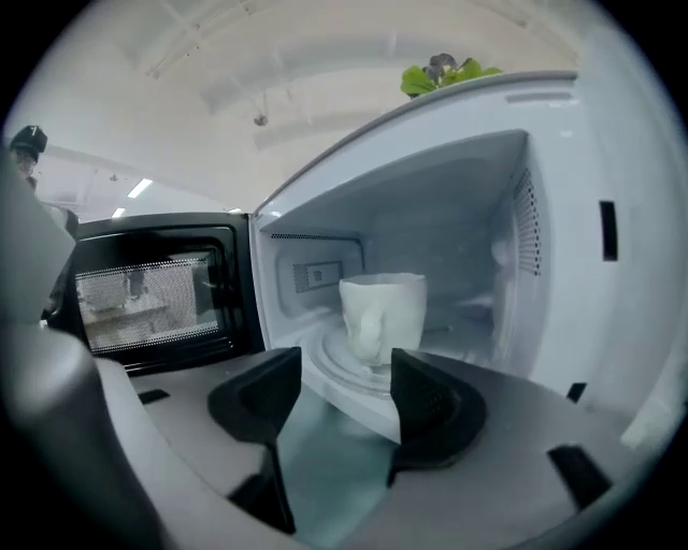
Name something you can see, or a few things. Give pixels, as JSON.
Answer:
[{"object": "white cup", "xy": [383, 316]}, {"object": "open white microwave", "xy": [570, 215]}, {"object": "glass turntable", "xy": [332, 359]}]

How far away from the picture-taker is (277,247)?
0.245 metres

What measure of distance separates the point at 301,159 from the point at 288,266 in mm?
4599

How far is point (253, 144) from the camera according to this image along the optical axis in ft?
9.010

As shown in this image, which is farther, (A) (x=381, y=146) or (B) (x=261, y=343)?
(B) (x=261, y=343)

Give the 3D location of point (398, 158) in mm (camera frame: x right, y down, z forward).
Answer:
(31, -63, 78)

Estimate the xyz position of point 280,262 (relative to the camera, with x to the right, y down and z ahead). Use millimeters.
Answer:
(-103, -12, 250)

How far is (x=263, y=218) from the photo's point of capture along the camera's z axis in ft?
0.675

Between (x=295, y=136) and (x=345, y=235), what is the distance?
12.958 ft

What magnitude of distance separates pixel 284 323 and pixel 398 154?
26.8 centimetres

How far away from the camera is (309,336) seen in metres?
0.255

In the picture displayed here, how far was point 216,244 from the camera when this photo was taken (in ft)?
0.629

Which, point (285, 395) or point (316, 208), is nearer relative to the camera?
point (285, 395)

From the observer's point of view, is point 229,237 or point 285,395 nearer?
point 285,395

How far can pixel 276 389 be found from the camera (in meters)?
0.065

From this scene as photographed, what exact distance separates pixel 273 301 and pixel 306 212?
15.1 centimetres

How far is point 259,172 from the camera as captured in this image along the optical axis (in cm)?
328.1

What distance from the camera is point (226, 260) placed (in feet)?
0.661
